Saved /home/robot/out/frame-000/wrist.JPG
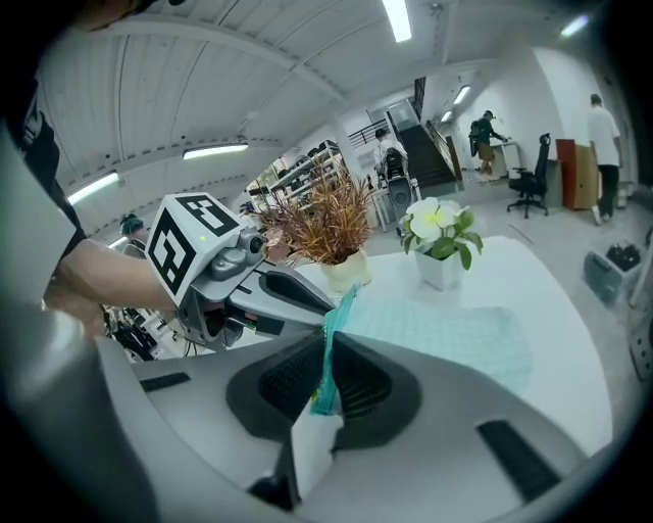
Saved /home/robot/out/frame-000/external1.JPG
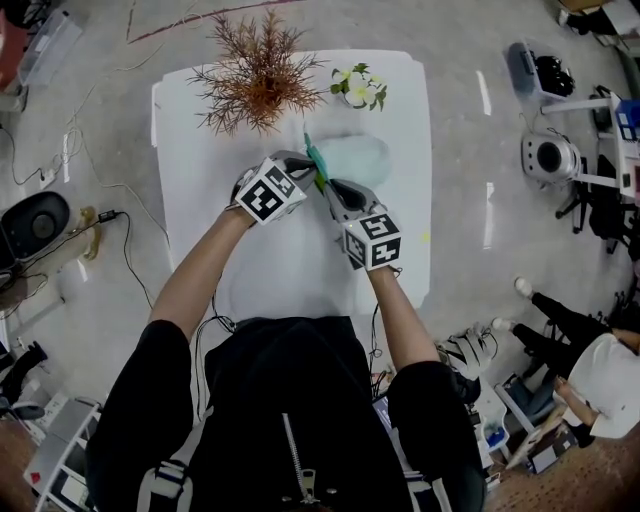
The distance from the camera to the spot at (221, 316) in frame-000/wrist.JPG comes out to 126 millimeters.
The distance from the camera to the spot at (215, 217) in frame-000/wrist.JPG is 124 millimeters.
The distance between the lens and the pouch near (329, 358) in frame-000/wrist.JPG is 99 millimeters.
